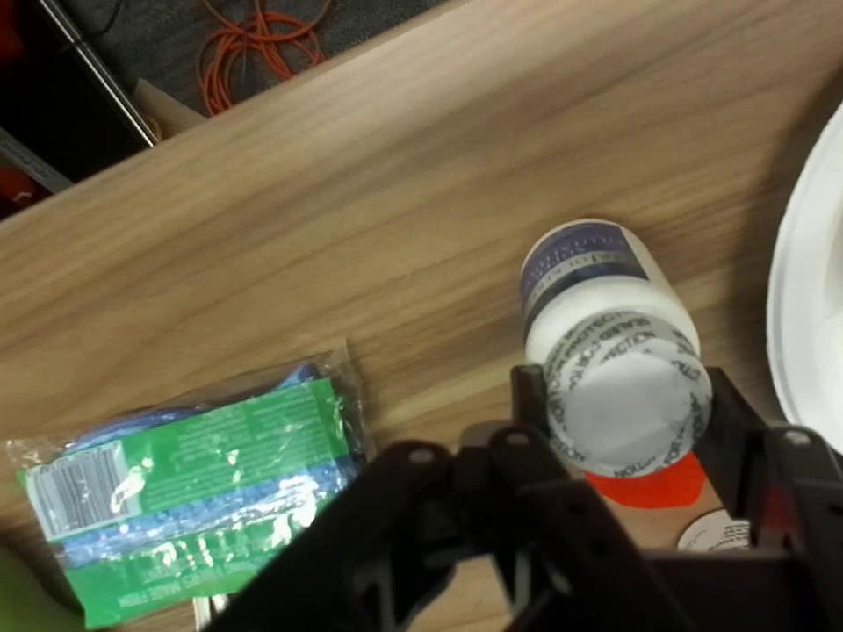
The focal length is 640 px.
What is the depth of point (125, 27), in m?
1.20
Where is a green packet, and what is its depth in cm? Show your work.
Location: (169, 507)
Edge pixels: (53, 551), (354, 461)
Size in the image = √((354 − 53)² + (551 − 461)²) = 314 px
Physical size ≈ 11.7 cm
Distance = focal length × physical size / size in the image = 640 × 11.7 / 314 = 23.8 cm
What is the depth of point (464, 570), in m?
0.29
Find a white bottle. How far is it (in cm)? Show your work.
Location: (610, 336)
Edge pixels: (545, 367), (693, 323)
Size in the image = √((693 − 545)² + (367 − 323)²) = 154 px
Physical size ≈ 3.9 cm
Distance = focal length × physical size / size in the image = 640 × 3.9 / 154 = 16.2 cm
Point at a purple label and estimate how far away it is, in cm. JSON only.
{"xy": [583, 253], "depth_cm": 18.6}
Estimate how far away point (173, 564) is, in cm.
23.8
